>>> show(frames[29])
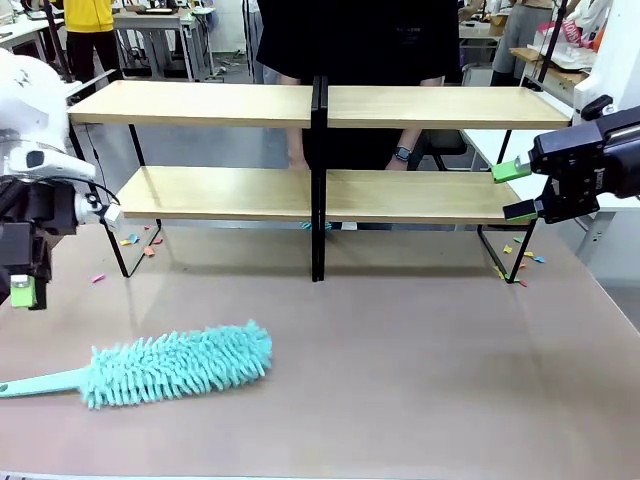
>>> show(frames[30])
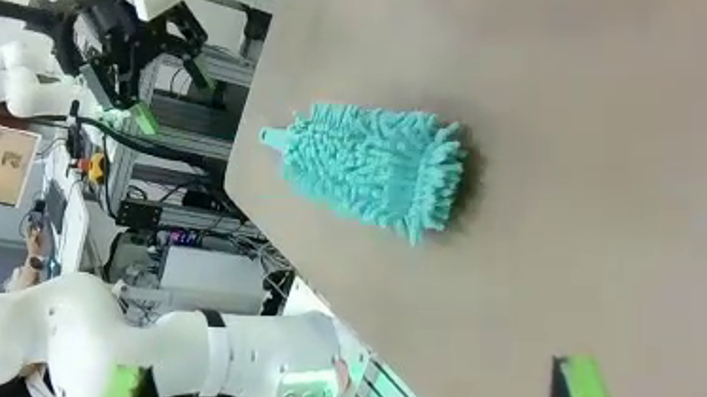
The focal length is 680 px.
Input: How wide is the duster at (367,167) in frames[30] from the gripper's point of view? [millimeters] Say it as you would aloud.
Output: one hundred sixteen millimetres
